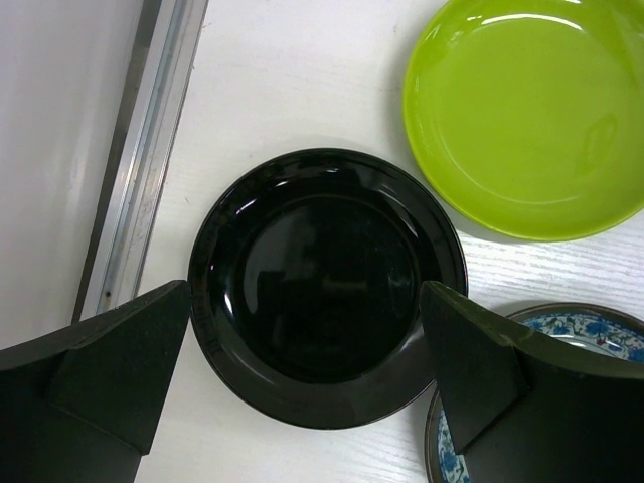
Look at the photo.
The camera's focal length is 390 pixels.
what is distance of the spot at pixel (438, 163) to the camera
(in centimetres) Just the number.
21.5

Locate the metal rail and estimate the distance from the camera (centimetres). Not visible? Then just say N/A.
(131, 191), 28.0 centimeters

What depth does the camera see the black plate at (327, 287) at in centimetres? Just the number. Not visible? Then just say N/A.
21.9

